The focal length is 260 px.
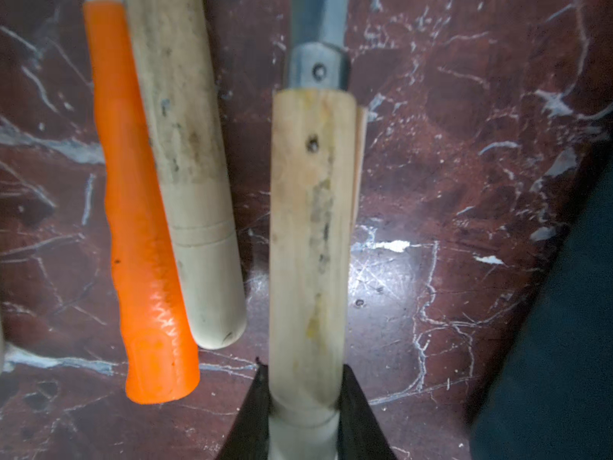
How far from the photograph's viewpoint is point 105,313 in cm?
12.2

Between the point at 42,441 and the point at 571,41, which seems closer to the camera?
the point at 571,41

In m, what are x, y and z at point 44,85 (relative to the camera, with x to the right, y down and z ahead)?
(-0.092, -0.047, 0.089)

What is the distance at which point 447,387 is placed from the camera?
6.26 inches

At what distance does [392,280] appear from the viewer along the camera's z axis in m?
0.129

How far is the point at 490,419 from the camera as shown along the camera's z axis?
0.136 meters

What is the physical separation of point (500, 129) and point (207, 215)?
0.398ft

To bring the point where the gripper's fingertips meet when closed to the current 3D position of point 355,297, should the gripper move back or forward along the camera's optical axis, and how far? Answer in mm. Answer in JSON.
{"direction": "forward", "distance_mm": 35}

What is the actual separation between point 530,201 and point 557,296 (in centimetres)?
4.1

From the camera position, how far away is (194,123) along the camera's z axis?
0.260 ft

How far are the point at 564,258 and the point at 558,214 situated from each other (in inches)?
0.87

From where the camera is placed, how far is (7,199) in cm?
10.1

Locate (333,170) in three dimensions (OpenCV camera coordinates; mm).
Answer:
(6, -13, 58)

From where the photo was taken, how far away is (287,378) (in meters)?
0.070

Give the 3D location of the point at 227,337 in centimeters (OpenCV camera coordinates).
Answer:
(-3.2, 4.1, 10.4)

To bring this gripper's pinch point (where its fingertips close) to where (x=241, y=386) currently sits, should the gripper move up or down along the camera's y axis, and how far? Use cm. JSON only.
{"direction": "down", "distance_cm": 3.2}

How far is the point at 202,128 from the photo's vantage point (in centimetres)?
8.1

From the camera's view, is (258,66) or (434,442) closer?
(258,66)

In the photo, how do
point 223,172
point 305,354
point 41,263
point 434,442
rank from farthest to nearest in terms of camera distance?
point 434,442, point 41,263, point 223,172, point 305,354

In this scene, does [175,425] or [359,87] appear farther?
[175,425]

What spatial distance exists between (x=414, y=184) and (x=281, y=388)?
9.1 cm

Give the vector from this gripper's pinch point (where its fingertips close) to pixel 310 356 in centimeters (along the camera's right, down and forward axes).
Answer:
(0.2, -1.9, -2.8)

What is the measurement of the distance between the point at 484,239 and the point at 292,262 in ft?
0.359

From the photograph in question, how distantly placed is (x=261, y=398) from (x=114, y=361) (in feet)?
0.342

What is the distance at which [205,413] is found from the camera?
150mm

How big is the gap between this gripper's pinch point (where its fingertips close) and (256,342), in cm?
4.8

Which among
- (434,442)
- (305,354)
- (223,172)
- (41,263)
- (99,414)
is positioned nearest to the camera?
(305,354)
